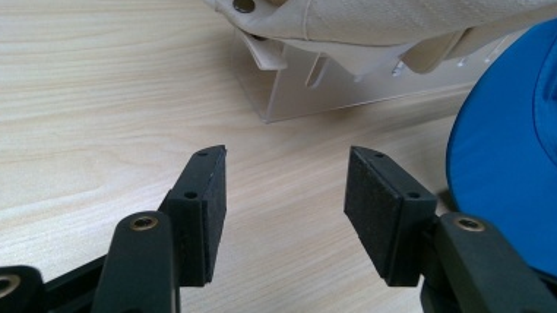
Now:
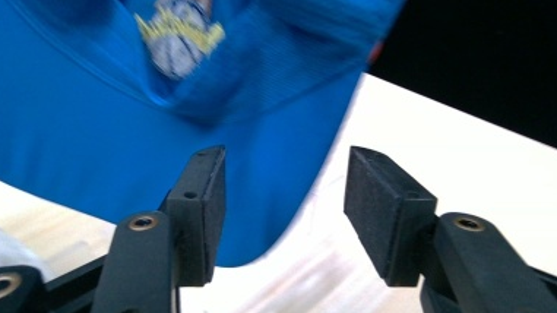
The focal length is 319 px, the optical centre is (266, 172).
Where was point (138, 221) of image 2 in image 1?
on the gripper
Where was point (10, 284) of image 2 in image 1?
on the gripper
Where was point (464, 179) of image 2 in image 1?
out of view
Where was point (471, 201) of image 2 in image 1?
out of view
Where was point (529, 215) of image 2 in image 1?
out of view
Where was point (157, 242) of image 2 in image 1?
on the gripper
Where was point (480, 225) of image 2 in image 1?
on the gripper
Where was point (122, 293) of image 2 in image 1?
on the gripper
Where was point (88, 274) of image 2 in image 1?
on the gripper
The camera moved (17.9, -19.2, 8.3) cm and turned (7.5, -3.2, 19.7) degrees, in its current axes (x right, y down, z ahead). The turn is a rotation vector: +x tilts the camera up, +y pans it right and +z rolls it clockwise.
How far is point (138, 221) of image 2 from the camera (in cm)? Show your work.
Match in image 1: it moves with the camera, so can't triangulate
Depth ≈ 7.5 cm
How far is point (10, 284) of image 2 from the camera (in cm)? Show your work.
Match in image 1: it moves with the camera, so can't triangulate
Depth ≈ 5.6 cm
